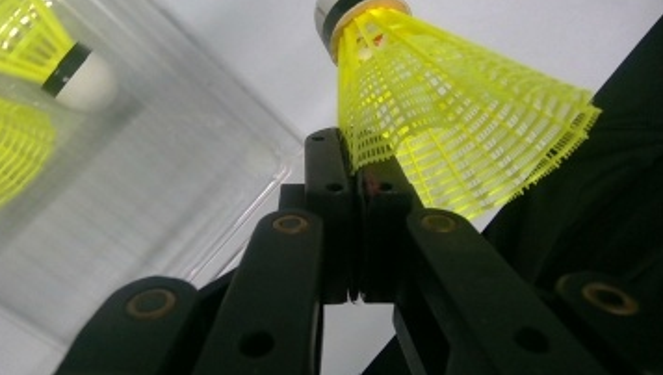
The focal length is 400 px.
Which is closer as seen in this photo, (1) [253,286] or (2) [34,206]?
(1) [253,286]

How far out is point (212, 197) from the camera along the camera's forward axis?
21.5 cm

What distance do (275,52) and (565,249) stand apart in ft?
0.928

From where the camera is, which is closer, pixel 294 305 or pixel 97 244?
pixel 294 305

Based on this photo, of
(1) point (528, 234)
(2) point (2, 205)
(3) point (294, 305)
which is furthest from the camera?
(1) point (528, 234)

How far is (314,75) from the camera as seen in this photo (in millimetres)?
224

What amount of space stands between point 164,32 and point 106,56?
30 mm

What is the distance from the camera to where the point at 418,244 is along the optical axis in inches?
2.91

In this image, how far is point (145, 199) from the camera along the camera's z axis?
204 millimetres

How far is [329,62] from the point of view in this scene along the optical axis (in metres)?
0.226

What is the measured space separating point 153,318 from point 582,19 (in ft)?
1.061

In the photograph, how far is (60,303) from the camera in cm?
19.8

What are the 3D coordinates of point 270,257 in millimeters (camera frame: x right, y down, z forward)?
(-11, 12, 69)

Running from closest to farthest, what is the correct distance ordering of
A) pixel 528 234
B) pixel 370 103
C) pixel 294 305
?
pixel 294 305 → pixel 370 103 → pixel 528 234

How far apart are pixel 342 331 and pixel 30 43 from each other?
215mm

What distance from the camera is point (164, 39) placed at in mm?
198

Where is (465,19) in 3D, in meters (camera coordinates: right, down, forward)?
(0.082, -0.103, 0.249)

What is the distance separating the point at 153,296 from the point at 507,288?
5.5 centimetres

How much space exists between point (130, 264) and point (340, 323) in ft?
0.414

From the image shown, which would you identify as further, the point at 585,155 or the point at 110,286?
the point at 585,155

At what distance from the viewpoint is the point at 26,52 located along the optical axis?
0.503 ft

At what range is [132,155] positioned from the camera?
7.86 inches

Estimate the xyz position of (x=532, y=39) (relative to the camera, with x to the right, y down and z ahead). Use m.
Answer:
(0.131, -0.097, 0.266)
